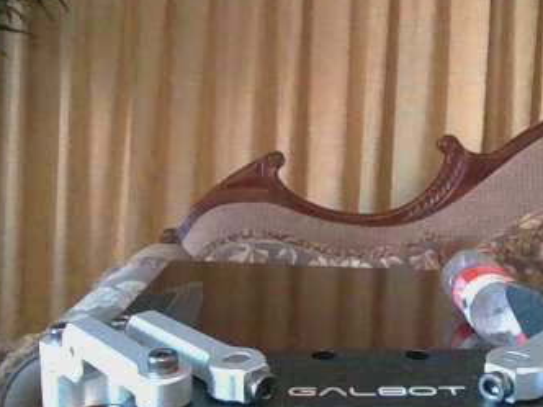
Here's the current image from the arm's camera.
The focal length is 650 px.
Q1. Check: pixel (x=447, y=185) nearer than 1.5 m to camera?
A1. nope

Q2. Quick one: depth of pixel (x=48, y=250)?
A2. 2.63 m

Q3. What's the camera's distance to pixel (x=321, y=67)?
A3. 2.51 m

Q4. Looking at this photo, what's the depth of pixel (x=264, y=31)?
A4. 2.50 m

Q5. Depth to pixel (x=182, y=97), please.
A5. 2.55 m

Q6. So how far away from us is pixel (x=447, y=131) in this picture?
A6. 2.50 m

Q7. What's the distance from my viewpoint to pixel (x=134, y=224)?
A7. 2.62 m

